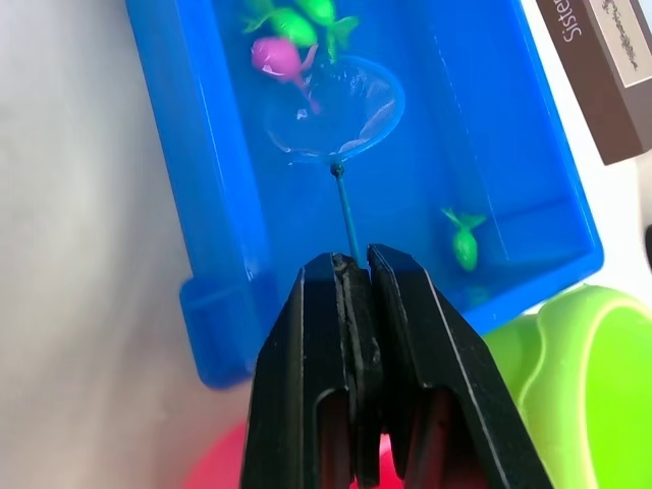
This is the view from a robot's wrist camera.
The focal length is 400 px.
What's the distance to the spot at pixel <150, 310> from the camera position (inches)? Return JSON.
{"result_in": 6.2}
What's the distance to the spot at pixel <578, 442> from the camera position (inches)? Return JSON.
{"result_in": 4.9}
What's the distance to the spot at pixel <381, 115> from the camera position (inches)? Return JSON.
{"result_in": 7.0}
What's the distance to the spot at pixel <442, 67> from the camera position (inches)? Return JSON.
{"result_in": 9.4}
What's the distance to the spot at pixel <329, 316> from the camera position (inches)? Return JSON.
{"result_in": 2.6}
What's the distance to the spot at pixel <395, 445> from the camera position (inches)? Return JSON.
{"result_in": 2.5}
